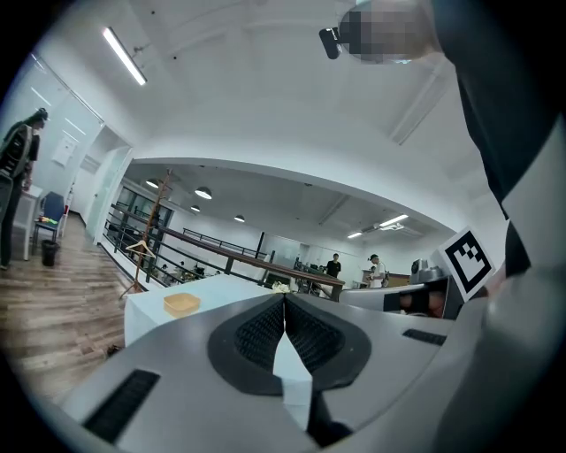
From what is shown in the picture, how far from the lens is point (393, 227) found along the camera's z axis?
3307 mm

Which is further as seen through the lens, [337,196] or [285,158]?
[337,196]

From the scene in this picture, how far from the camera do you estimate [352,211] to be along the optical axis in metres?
4.531

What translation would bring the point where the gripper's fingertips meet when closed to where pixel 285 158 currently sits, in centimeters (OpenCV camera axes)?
(0.5, -93.1, 145.9)

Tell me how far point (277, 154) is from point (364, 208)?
3716 millimetres

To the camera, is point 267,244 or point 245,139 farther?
point 267,244

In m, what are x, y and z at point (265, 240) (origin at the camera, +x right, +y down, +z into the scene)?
(-0.867, 0.570, 6.210)

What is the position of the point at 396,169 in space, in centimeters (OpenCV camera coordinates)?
(164.7, -86.2, 151.4)

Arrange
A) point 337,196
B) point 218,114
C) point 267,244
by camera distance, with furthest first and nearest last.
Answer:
point 267,244
point 337,196
point 218,114

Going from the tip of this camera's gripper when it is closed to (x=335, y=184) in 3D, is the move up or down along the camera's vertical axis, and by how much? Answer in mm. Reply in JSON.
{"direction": "up", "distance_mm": 591}

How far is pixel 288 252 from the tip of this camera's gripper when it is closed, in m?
6.077

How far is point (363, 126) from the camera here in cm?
163.7

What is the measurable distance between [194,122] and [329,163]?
2.597m

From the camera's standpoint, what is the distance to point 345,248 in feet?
18.508

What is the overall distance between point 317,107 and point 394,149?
1.440 metres

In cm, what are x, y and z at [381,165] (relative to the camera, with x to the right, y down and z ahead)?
(137.4, -89.3, 153.0)

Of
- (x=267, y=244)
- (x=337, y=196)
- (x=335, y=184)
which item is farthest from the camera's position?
(x=267, y=244)

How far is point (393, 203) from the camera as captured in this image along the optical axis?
146.5 centimetres

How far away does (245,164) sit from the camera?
5.278ft

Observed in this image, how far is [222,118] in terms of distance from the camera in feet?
5.923

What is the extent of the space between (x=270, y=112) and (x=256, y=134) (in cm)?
54.5

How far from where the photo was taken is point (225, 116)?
1813 mm

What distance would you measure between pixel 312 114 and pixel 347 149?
2.760 ft

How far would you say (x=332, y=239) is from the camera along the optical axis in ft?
19.067

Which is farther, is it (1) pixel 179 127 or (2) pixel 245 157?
(1) pixel 179 127

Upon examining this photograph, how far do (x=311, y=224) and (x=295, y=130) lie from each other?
4638 millimetres

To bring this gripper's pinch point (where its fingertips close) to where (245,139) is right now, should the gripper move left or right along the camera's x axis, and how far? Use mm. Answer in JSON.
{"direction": "left", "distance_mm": 563}
